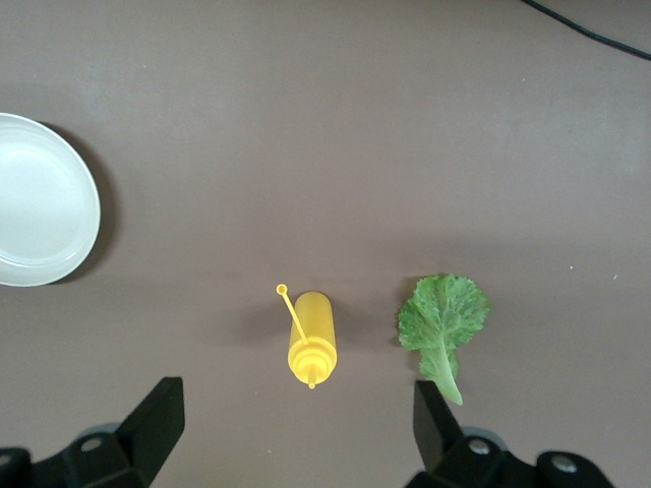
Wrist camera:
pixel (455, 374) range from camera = 20.9 inches
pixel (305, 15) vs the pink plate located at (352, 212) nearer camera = no pink plate in this image
